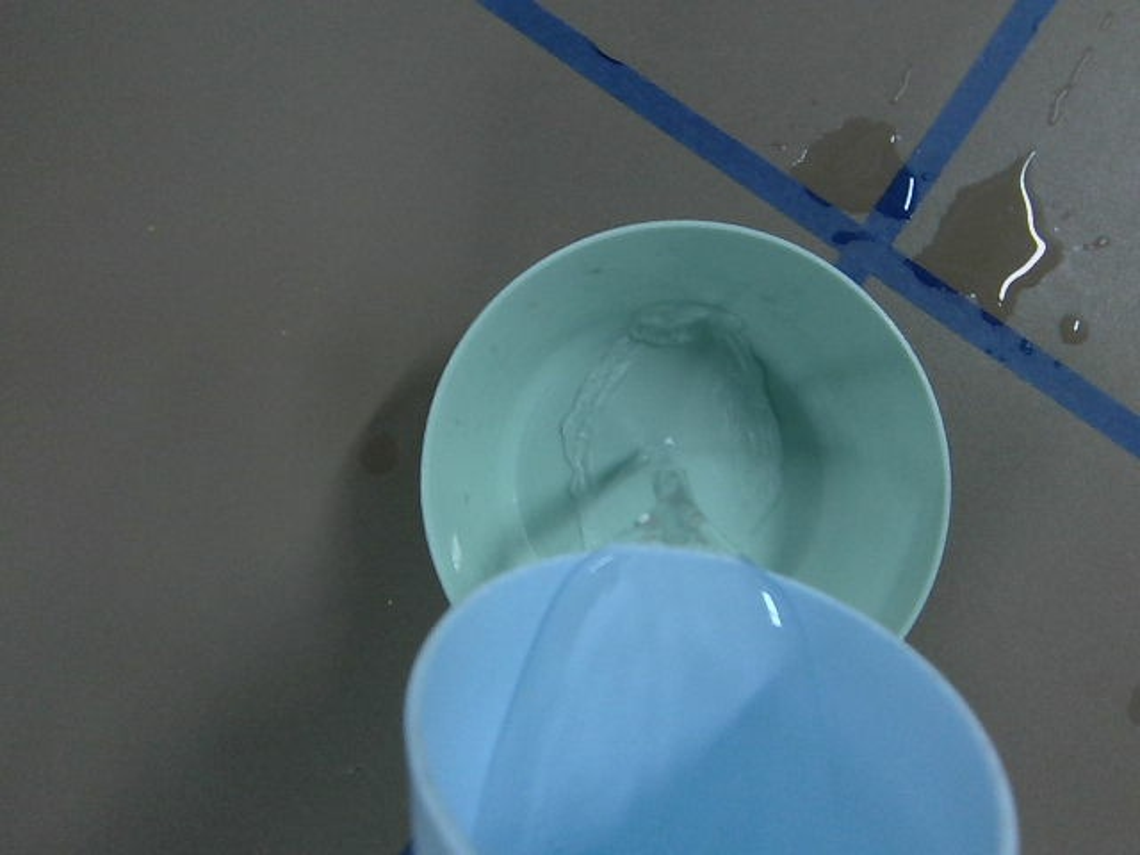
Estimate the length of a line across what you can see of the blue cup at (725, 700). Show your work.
Real span ≈ 9.5 cm
Edges: (407, 700), (960, 700)
Apparent span = 960 - 407 = 553 px
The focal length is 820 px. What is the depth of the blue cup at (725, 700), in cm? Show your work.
Depth = focal length · real span / apparent span = 820 · 9.5 / 553 = 14.1 cm
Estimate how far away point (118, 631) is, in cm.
23.8
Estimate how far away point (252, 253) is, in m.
0.24
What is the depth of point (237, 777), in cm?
23.4
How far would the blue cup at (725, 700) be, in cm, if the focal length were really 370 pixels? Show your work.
Depth = focal length · real span / apparent span = 370 · 9.5 / 553 = 6.4 cm
